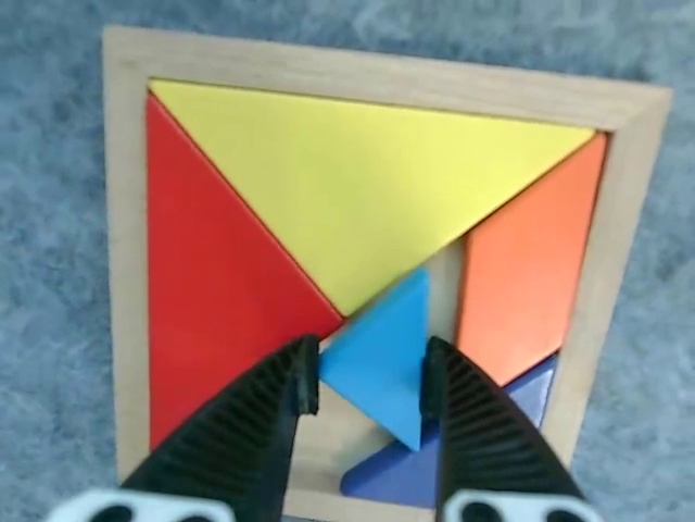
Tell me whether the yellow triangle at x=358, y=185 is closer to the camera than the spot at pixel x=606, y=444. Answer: yes
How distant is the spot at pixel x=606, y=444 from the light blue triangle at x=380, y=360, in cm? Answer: 6.9
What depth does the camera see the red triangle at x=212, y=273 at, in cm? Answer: 12.1
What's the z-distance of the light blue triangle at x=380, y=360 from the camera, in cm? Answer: 11.4
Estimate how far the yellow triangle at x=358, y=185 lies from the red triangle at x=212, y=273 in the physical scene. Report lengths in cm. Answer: 4.3
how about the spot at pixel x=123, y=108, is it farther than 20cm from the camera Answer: no
